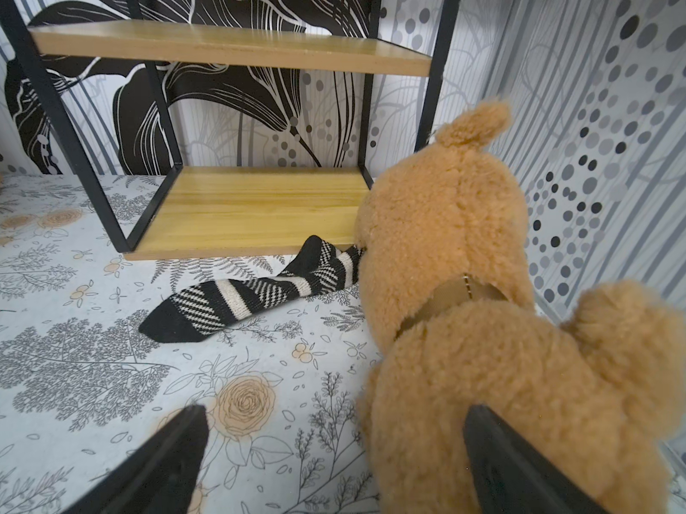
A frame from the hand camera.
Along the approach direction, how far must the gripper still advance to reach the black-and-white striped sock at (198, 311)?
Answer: 11.5 cm.
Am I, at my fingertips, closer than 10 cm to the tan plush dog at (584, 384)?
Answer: Yep.
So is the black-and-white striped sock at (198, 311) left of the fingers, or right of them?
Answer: Left.
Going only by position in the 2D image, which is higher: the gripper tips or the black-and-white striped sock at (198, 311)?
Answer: The black-and-white striped sock at (198, 311).
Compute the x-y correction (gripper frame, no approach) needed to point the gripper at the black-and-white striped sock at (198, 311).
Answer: Left: 10.6 cm, down: 4.5 cm.
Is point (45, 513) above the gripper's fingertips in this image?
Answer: Nope.
